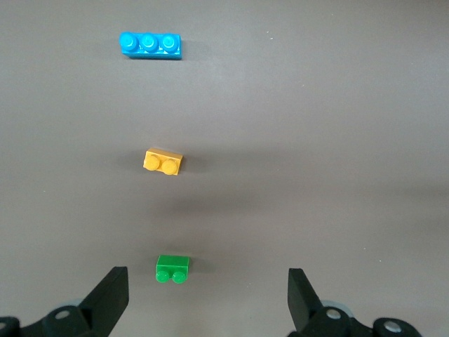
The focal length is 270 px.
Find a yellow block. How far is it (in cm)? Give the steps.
Location: (165, 161)
Opposite edges: (145, 157), (179, 165)
Apparent size = sqrt((179 - 145)^2 + (165 - 157)^2) = 35 px
Physical size: about 6.0 cm
Depth = focal length * physical size / apparent size = 270 * 6.0 / 35 = 46.3 cm
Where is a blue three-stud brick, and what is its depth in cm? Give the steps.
Location: (137, 45)
Opposite edges: (120, 44), (181, 46)
Apparent size = sqrt((181 - 120)^2 + (46 - 44)^2) = 61 px
Physical size: about 9.6 cm
Depth = focal length * physical size / apparent size = 270 * 9.6 / 61 = 42.5 cm
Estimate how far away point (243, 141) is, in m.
0.526
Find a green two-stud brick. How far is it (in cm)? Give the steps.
Location: (172, 267)
Opposite edges: (156, 268), (187, 270)
Apparent size = sqrt((187 - 156)^2 + (270 - 268)^2) = 31 px
Physical size: about 6.2 cm
Depth = focal length * physical size / apparent size = 270 * 6.2 / 31 = 54.0 cm
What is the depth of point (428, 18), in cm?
49.4
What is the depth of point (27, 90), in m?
0.476
